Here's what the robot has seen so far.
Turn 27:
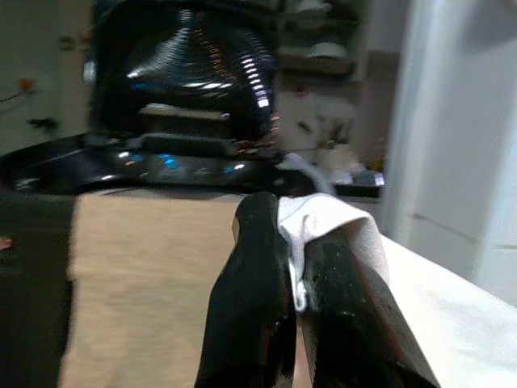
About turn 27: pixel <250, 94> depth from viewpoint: 31.0in
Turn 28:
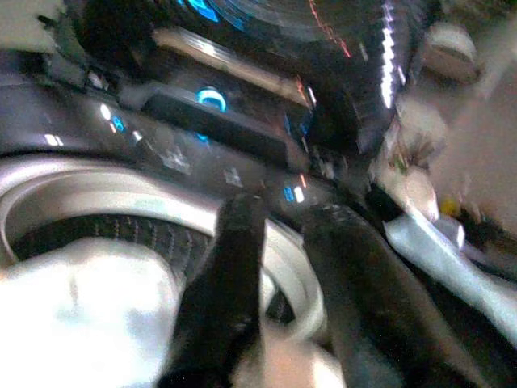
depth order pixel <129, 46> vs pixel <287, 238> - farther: Pixel <287, 238>
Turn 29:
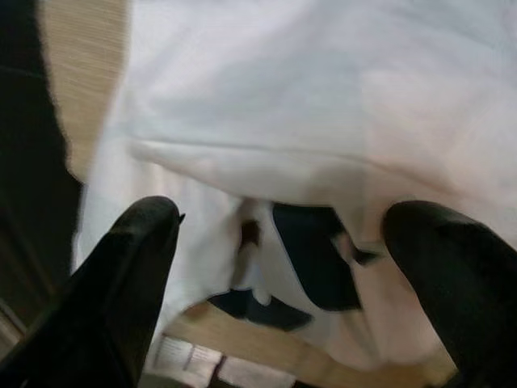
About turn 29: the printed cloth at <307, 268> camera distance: 5.9in
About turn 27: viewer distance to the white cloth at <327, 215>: 3.0in
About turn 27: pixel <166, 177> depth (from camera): 33.4in
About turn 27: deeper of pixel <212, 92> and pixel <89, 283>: Pixel <212, 92>
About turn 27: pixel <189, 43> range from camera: 29.8in
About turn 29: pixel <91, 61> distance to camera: 6.7in
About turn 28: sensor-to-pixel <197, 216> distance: 22.9in
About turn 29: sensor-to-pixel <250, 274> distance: 7.6in
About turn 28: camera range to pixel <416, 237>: 12.4in
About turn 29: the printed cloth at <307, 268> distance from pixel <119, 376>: 4.0in
